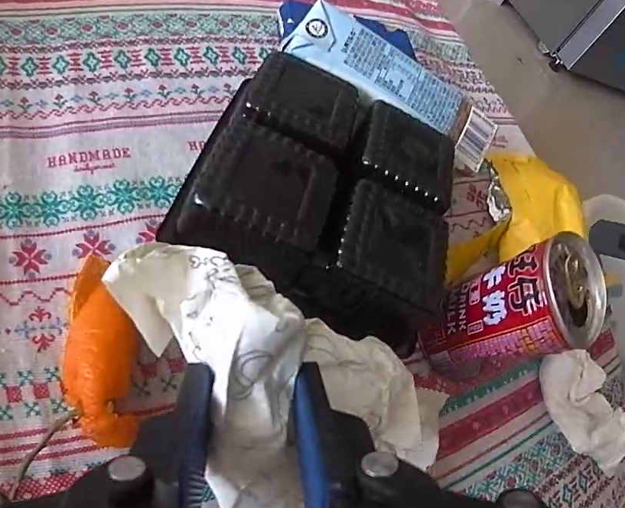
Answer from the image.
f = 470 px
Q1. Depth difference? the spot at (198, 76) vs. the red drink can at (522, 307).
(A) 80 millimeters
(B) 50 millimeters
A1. (A) 80 millimeters

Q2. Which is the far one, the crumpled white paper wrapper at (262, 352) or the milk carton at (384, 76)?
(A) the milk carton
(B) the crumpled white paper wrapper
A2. (A) the milk carton

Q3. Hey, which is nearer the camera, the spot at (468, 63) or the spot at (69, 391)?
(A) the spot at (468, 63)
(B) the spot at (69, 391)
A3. (B) the spot at (69, 391)

